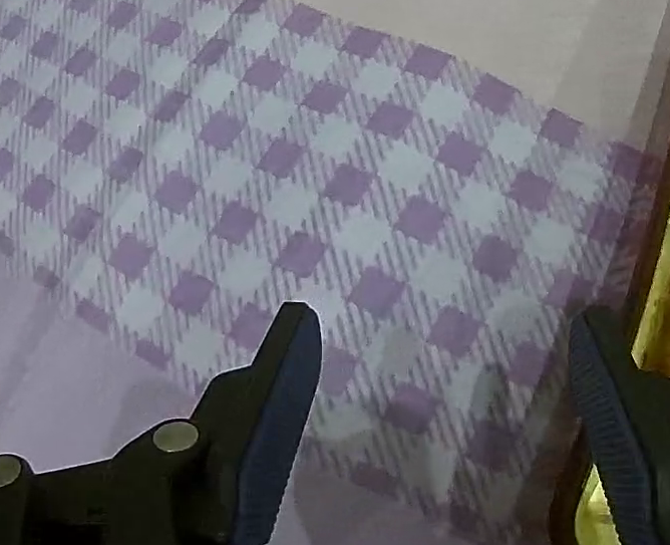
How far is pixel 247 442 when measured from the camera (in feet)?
0.281

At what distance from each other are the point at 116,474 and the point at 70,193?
0.519ft

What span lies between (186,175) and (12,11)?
0.457ft

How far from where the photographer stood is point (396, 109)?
0.674 feet

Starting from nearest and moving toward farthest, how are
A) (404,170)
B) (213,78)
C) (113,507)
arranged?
(113,507)
(404,170)
(213,78)

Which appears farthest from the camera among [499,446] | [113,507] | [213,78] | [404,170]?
[213,78]

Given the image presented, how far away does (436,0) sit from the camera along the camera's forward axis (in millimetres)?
220

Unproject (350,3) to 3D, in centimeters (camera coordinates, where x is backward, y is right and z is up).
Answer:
(-22.3, 0.4, 10.3)

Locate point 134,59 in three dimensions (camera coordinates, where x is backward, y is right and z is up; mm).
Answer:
(-227, -82, 80)

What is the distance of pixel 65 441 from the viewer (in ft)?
0.607

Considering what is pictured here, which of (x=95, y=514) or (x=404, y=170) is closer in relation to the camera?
(x=95, y=514)

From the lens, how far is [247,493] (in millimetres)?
80

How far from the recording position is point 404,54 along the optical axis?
0.212 m

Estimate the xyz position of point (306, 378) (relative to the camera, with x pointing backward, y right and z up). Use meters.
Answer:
(-0.114, -0.006, -0.020)

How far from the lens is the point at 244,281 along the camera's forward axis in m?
0.193

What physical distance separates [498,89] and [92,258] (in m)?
0.154

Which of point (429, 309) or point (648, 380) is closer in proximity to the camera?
point (648, 380)

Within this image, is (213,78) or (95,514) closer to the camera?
(95,514)

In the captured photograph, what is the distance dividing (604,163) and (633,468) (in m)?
0.144

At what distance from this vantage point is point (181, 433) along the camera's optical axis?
8.7cm

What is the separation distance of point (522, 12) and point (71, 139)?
18.2 centimetres

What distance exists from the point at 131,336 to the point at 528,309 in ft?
0.411

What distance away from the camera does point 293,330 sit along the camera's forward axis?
0.115 metres
